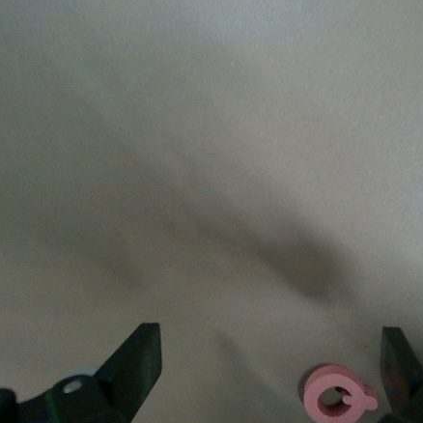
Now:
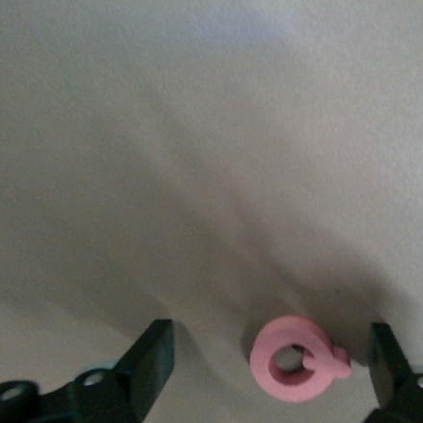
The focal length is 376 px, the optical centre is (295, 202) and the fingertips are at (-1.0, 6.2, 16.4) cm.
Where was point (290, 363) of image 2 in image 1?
[332, 400]
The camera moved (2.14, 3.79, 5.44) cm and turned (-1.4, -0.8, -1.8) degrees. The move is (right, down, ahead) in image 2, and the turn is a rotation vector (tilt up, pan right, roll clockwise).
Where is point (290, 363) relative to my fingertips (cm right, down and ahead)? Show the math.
Match in image 1: (332, 400)
Lens distortion: small
Corrected for the turn = (332, 400) rotated by (1.4, 0.8, 1.8) degrees = (331, 390)
Shift in x = 331 − 290 = 41 px
Pixels from centre = 331 − 295 = 36 px
Depth = (focal length × move right − pixels from centre × move ahead) ÷ shift = (376 × 2.14 − 36 × 5.44) ÷ 41 = (804.64 − 195.84) ÷ 41 = 608.8 ÷ 41 = 14.8 cm
Right of the camera = (x − centre x) × depth ÷ focal length = (290 − 295) × 14.8 ÷ 376 = -0.2 cm
Down from the camera = (y − centre y) × depth ÷ focal length = (363 − 202) × 14.8 ÷ 376 = 6.3 cm
From the fingertips = (right, down, depth) − fingertips = (-0.2, 6.3, 14.8) − (-1.0, 6.2, 16.4) = (0.8, 0.1, -1.6) cm
Between the fingers? yes
